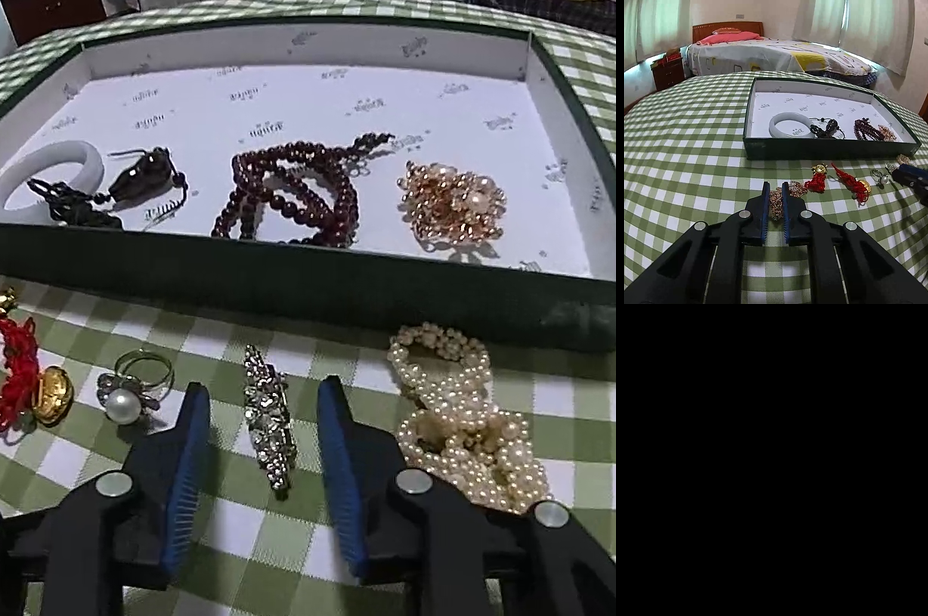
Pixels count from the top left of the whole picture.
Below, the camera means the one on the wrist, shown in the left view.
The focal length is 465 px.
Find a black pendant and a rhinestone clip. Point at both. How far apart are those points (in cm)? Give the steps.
Black pendant: at (132, 178), depth ≈ 20.5 cm
Rhinestone clip: at (267, 420), depth ≈ 12.8 cm
Offset in the image plane ≈ 10.7 cm
Depth offset = 20.5 - 12.8 = 7.7 cm
Distance = √(offset in the image plane² + depth offset²) = √(10.7² + 7.7²) = 13.2 cm
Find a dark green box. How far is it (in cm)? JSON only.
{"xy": [276, 283], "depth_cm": 14.1}
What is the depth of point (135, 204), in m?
0.21
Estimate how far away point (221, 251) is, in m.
0.14
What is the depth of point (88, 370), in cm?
15.3
